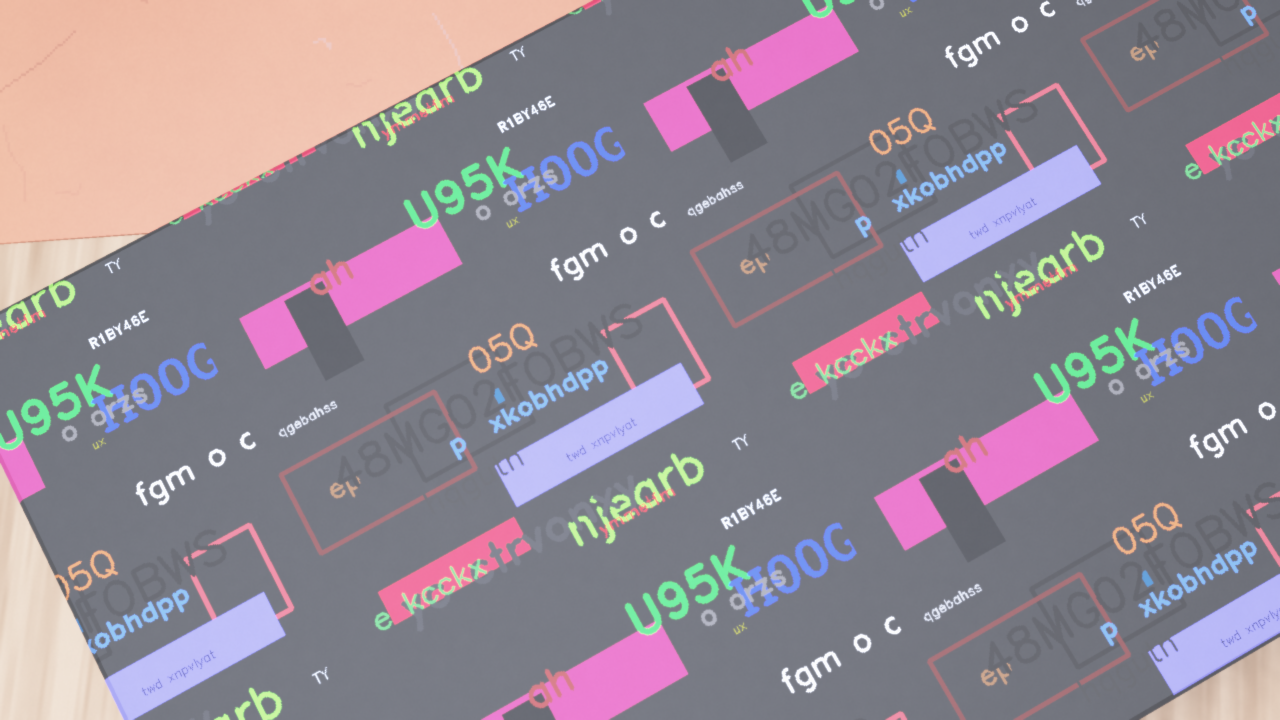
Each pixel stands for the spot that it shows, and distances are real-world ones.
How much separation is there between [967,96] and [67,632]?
0.160 m

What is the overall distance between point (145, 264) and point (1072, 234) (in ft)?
0.402

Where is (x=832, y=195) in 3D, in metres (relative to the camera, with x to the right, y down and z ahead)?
(0.026, -0.022, 0.203)

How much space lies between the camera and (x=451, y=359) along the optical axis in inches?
7.85

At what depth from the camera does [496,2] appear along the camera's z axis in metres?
0.261

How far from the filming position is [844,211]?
7.98 inches

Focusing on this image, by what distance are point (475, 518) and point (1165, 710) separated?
0.386 feet

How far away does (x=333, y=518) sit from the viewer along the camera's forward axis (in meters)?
0.196

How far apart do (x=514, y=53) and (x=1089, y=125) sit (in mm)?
78

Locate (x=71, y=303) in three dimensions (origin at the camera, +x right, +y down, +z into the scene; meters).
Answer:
(-0.075, -0.007, 0.201)

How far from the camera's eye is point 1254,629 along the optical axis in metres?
0.193

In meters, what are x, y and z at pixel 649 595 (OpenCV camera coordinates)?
(0.001, 0.030, 0.194)

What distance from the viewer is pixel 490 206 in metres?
0.203

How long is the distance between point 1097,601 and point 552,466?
71 millimetres

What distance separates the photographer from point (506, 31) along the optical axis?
260mm

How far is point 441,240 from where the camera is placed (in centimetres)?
20.2

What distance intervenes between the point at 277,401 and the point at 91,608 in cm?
3.5

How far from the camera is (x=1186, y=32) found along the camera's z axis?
20.7 cm
